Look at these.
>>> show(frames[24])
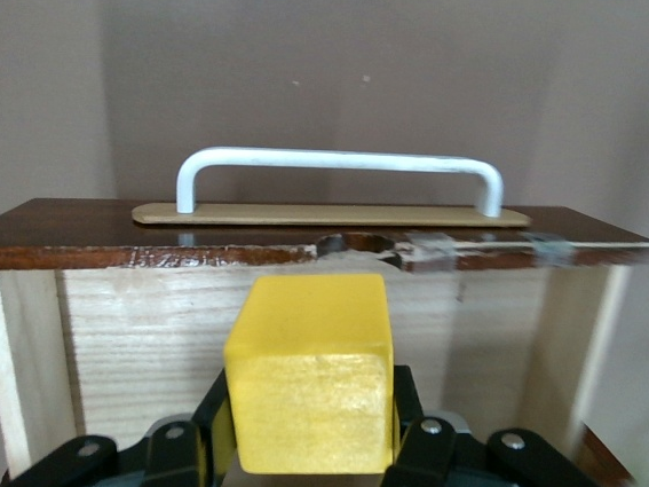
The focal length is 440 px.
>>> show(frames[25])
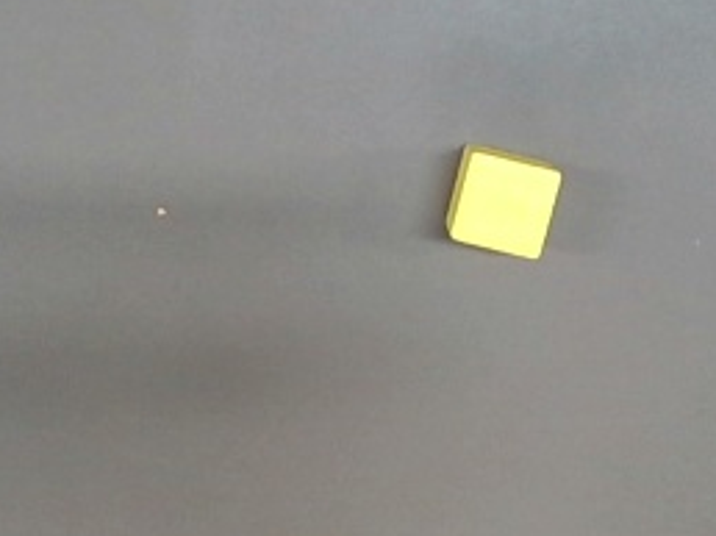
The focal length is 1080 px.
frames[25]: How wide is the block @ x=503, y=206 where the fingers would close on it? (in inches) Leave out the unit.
2.3
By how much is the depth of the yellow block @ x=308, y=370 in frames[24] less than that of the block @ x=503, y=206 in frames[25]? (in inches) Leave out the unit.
17.7
